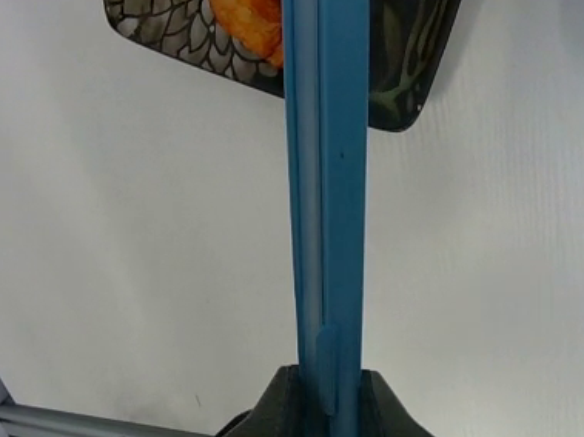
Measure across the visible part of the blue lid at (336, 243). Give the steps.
True size ≈ 1.3 cm
Edge pixels: (293, 243), (362, 243)
Size in the image = 362 - 293 = 69 px
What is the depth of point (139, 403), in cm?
58.9
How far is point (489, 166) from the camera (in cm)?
32.7
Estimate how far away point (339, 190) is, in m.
0.106
